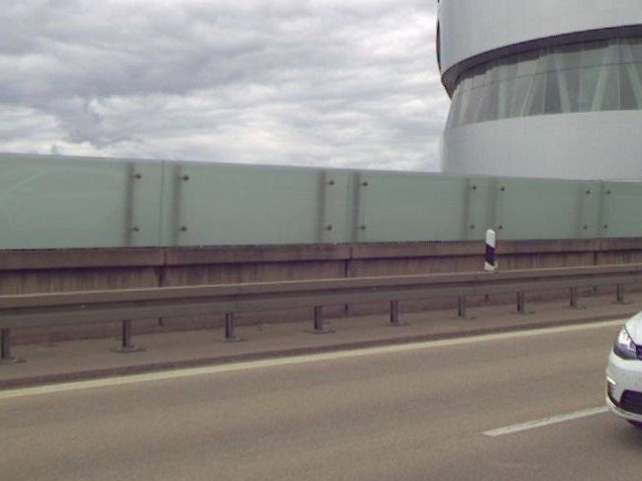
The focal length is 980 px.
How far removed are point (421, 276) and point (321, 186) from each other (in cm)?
185

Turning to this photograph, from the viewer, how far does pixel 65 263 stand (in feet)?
36.1

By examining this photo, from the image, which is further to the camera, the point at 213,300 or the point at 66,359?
the point at 213,300

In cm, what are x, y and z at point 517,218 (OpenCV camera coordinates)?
(322, -36, 1614)

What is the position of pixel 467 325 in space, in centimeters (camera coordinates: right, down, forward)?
(187, 104, 1261)

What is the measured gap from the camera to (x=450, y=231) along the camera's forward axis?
597 inches

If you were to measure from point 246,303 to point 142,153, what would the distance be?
2.18 m

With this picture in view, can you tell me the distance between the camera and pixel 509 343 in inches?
441

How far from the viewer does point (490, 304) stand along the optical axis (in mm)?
15121

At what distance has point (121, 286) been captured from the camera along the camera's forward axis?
993 cm

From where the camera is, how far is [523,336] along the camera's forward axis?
11753 millimetres

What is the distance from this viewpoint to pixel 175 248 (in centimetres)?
1178

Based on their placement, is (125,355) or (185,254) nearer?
(125,355)

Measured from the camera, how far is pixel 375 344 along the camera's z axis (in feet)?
36.2

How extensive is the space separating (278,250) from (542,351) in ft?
12.4

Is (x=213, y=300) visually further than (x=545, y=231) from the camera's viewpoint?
No

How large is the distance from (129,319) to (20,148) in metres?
2.30

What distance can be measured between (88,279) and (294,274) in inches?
92.1

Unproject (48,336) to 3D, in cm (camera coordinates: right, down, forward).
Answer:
(-301, 101, 1087)

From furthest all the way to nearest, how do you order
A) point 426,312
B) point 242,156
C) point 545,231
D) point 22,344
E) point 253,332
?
1. point 545,231
2. point 426,312
3. point 242,156
4. point 253,332
5. point 22,344

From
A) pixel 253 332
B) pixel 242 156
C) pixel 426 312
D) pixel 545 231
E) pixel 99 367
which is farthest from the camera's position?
pixel 545 231

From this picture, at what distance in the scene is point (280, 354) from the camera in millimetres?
10263

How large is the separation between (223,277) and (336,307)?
1939mm
